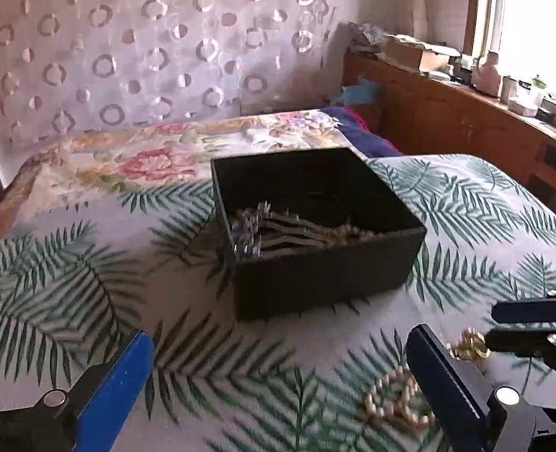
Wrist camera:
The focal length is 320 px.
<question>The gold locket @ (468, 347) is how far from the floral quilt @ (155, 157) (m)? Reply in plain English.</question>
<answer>As the crow flies, the floral quilt @ (155, 157) to the gold locket @ (468, 347) is 1.094 m.</answer>
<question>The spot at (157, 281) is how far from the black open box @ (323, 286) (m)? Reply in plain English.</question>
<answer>As the crow flies, the black open box @ (323, 286) to the spot at (157, 281) is 0.123 m.</answer>
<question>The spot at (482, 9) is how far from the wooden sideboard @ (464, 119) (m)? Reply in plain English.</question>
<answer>As the crow flies, the wooden sideboard @ (464, 119) to the spot at (482, 9) is 0.897 m.</answer>
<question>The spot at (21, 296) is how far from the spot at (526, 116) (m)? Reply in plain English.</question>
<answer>As the crow flies, the spot at (526, 116) to the spot at (21, 296) is 1.677 m.</answer>
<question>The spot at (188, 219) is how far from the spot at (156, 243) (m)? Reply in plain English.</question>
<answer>As the crow flies, the spot at (156, 243) to the spot at (188, 219) is 0.040 m.</answer>
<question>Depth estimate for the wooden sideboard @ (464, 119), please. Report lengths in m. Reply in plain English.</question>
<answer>The camera sees the wooden sideboard @ (464, 119) at a depth of 1.295 m.</answer>
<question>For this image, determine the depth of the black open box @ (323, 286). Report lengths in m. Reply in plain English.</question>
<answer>From where the picture was taken, the black open box @ (323, 286) is about 0.199 m away.</answer>
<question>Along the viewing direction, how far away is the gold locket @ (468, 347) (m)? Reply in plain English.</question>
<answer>The distance from the camera to the gold locket @ (468, 347) comes out to 0.178 m.</answer>
